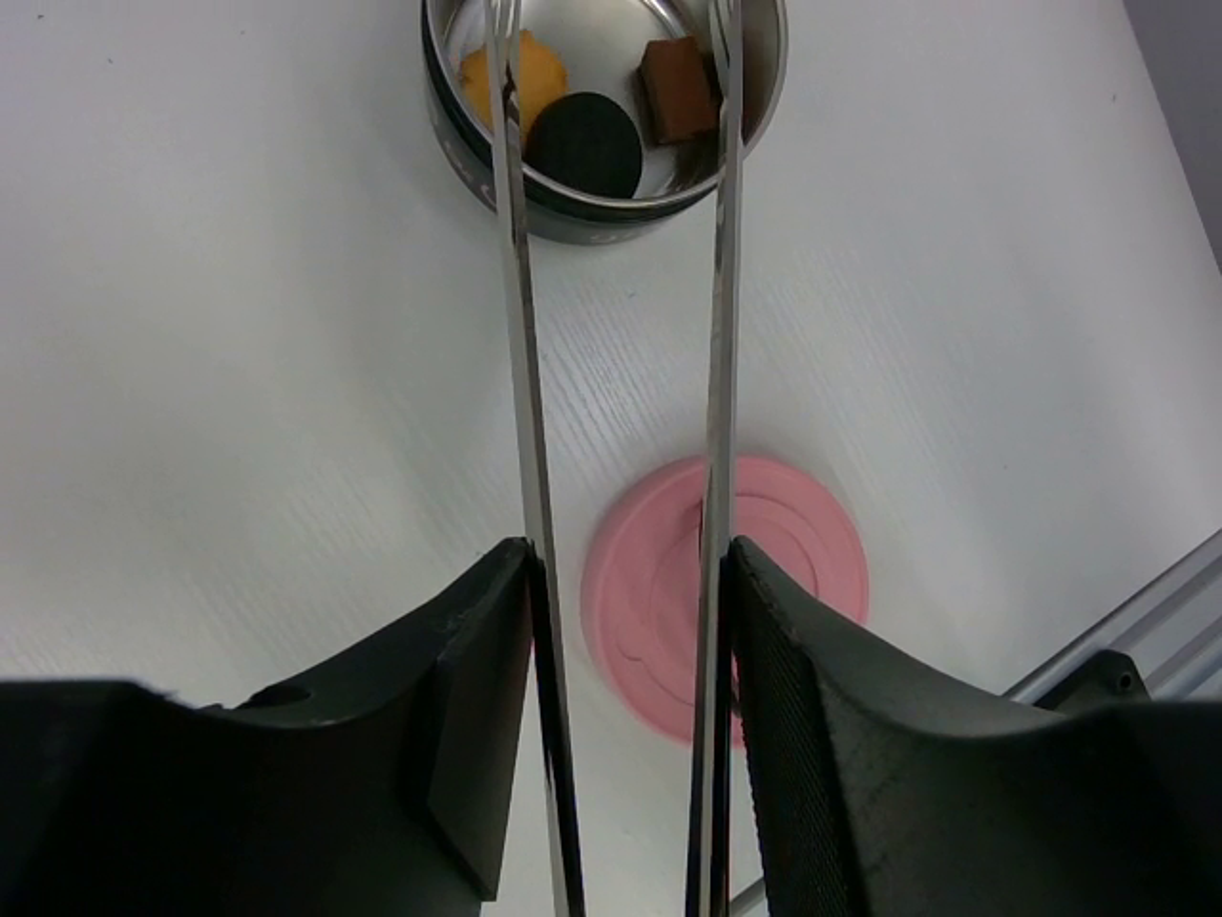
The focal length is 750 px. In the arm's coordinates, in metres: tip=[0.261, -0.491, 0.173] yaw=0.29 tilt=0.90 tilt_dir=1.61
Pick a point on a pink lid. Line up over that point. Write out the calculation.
Pink lid: at (642, 564)
Where the gripper would land: (518, 507)
Gap right in the image: about 0.046 m
Gap up in the image: about -0.023 m
Image right, in the arm's axes = (cos(yaw), sin(yaw)) = (cos(0.29), sin(0.29)) = (0.958, 0.286)
Image up, in the arm's axes = (-sin(yaw), cos(yaw)) = (-0.286, 0.958)
Move = gap right * image right + gap up * image up = 0.046 * (0.958, 0.286) + (-0.023) * (-0.286, 0.958) = (0.051, -0.009) m
Goal = tip + move = (0.261, -0.491) + (0.051, -0.009) = (0.312, -0.500) m
Distance to move = sqrt(0.051^2 + (-0.009)^2) = 0.052 m
Lined up to begin with (within 0.02 m)? 0.052 >= 0.02, so no
